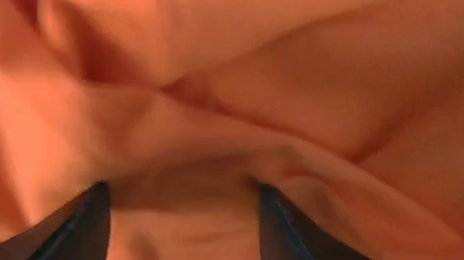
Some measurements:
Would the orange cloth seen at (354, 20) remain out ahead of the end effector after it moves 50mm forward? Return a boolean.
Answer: False
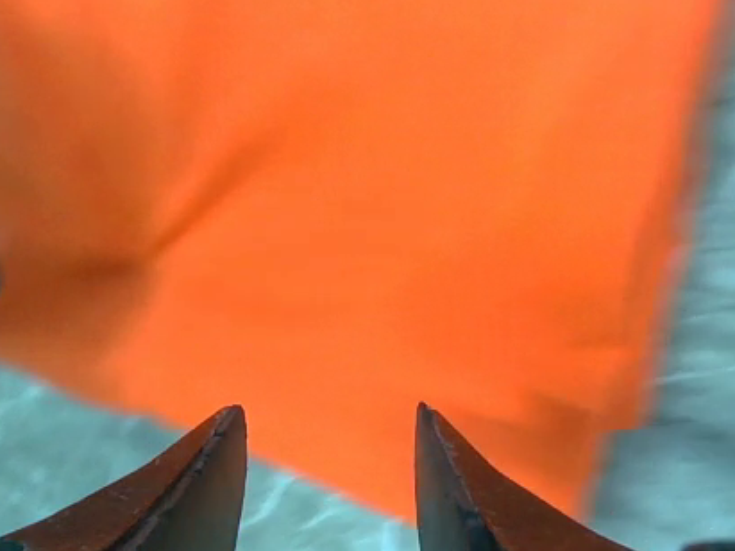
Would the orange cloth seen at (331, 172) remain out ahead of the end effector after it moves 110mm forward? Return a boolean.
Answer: False
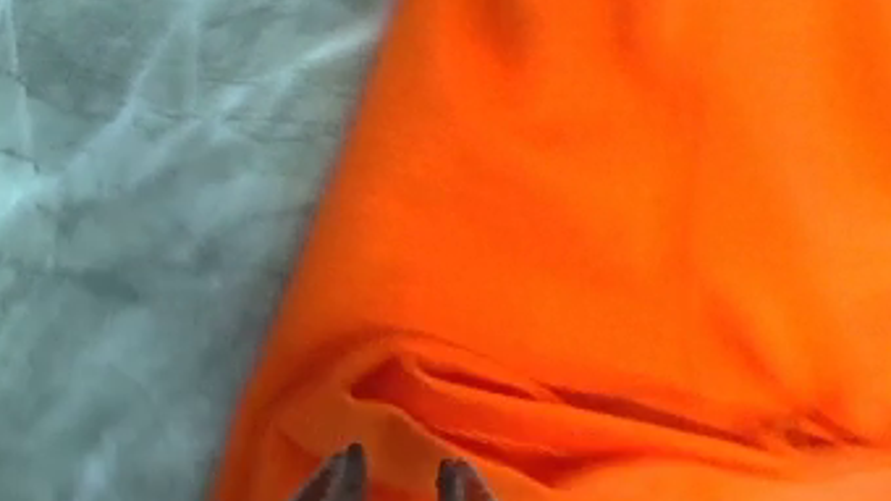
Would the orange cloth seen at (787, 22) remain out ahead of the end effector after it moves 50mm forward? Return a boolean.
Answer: True
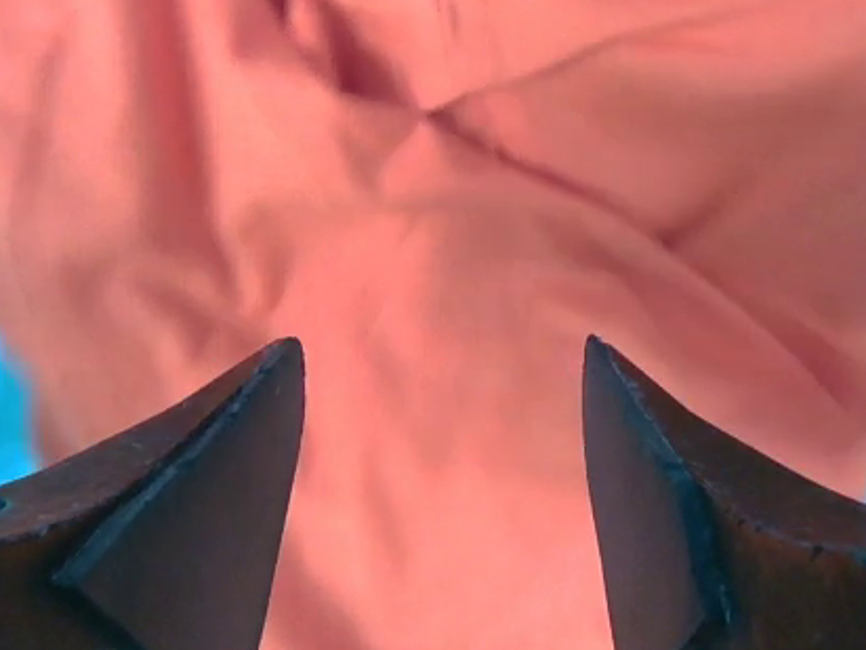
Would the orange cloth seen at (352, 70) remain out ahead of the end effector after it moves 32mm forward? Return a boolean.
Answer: True
